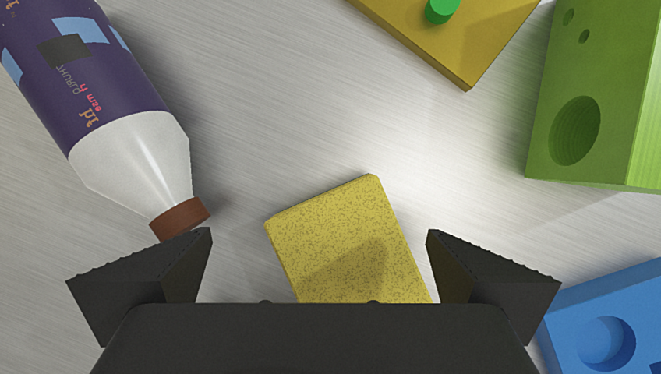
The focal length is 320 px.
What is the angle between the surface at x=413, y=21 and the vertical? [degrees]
90
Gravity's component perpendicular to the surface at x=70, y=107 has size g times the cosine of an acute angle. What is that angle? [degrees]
3
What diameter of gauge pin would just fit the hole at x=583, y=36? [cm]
0.7
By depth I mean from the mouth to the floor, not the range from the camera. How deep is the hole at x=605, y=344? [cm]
0.8
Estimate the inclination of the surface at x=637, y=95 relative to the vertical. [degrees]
0
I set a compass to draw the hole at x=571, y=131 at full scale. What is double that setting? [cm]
3.6
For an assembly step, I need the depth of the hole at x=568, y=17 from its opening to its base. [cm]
0.3
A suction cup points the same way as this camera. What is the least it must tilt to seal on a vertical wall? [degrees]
86
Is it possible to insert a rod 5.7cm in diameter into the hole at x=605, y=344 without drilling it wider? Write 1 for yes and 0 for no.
0
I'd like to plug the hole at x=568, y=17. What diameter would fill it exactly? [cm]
0.9
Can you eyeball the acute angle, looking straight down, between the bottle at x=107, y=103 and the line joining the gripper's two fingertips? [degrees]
56
